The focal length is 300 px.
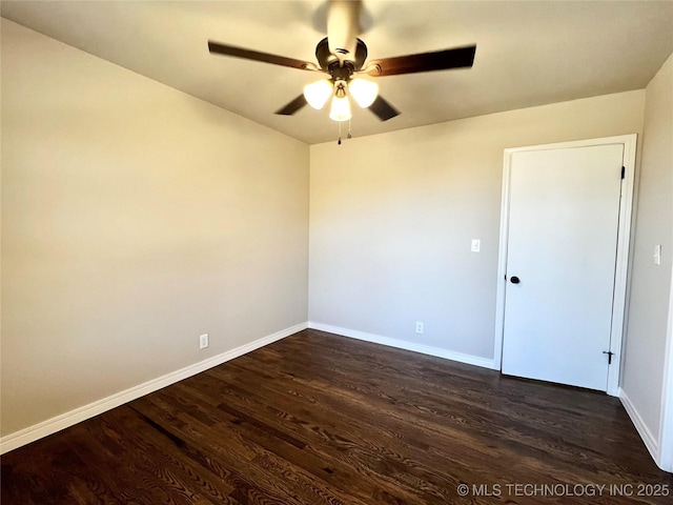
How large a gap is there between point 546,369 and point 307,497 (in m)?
2.34

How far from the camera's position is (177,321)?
261 cm

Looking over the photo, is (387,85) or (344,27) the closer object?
(344,27)

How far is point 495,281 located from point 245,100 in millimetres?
2839

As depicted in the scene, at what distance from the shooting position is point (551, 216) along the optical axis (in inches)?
102

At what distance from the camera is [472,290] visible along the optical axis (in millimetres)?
3006

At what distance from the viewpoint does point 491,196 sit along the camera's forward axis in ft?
9.42

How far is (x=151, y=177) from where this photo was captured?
237cm

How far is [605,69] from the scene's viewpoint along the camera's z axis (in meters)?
2.05

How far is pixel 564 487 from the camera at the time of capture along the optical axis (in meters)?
1.57

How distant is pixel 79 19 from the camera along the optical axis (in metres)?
1.68

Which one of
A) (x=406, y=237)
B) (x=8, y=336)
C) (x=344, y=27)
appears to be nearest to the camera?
(x=344, y=27)

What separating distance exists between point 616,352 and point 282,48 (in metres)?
3.39

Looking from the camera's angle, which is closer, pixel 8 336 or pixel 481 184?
pixel 8 336

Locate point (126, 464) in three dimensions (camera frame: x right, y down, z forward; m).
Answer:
(-1.18, 1.20, 1.70)

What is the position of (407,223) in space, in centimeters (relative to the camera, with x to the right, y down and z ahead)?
(78, -32, 333)

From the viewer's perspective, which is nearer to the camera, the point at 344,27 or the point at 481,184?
the point at 344,27

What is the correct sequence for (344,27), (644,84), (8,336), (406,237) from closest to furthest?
(344,27), (8,336), (644,84), (406,237)

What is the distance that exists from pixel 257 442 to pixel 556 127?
11.0ft

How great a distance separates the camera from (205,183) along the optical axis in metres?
2.75

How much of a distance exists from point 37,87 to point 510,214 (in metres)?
3.57

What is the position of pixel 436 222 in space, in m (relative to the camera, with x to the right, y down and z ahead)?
(1.05, -0.31, 3.16)

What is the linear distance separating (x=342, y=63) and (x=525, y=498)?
2.40m
